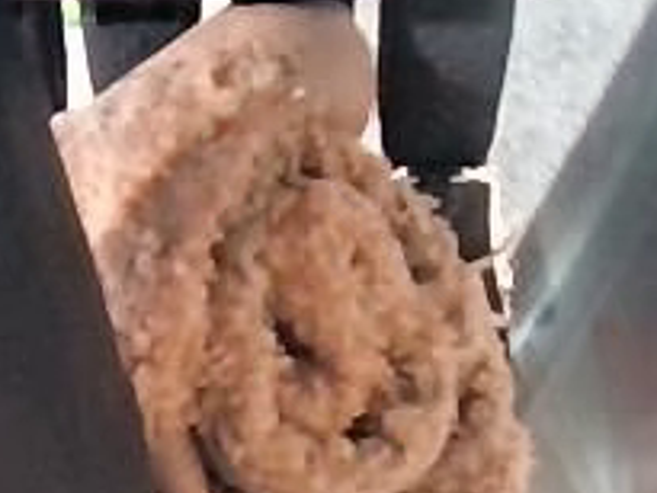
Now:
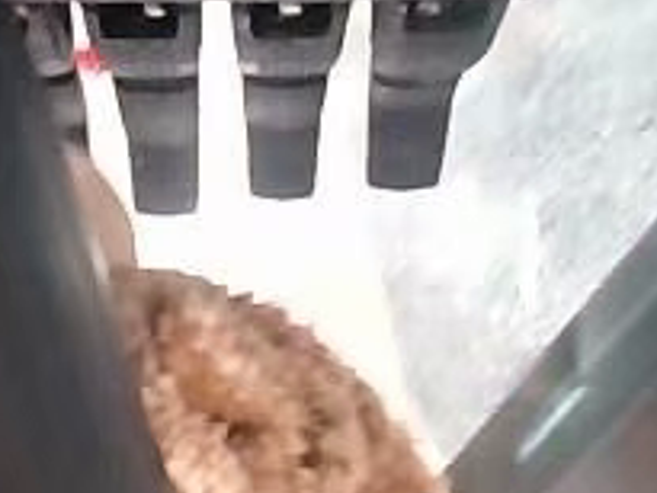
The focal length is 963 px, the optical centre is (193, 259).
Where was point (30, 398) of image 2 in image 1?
on the gripper
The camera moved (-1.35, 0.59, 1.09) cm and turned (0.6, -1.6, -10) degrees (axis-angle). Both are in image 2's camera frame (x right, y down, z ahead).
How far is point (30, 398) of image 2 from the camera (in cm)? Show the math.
In image 1: it moves with the camera, so can't triangulate
Estimated depth ≈ 7.2 cm
